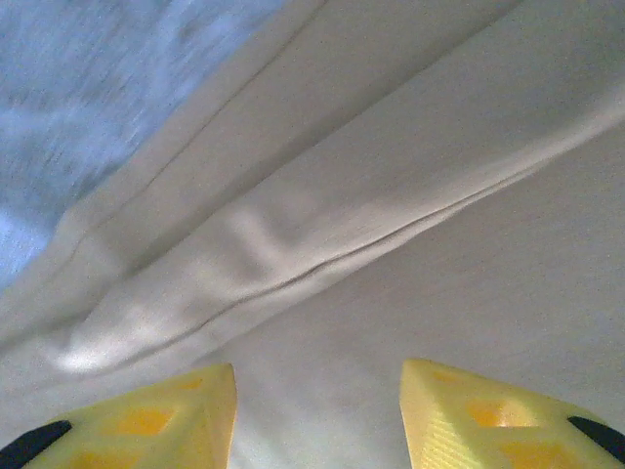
- Robot: what's my move to the trousers @ (391,195) in my own frame, on all axes?
- Right: 1in, up: 1in, forward: 3in.
